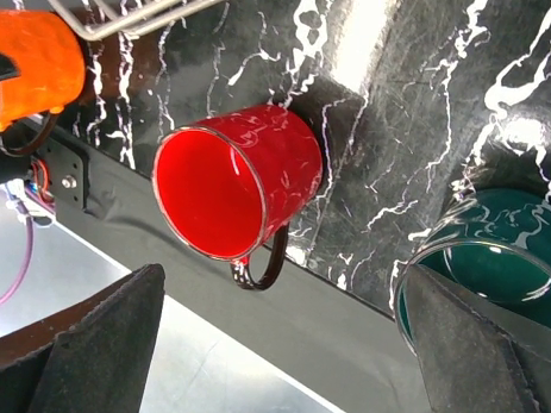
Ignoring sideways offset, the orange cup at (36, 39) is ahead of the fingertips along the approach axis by 27.4 cm.
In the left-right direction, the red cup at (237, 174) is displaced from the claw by 3.6 cm to the left.
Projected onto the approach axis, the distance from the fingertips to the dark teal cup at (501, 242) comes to 4.4 cm.
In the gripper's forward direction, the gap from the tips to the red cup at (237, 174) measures 17.3 cm.
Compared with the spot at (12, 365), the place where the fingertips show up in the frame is higher.
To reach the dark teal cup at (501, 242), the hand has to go right.
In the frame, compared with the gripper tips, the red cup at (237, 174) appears higher.
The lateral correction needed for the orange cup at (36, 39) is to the left.
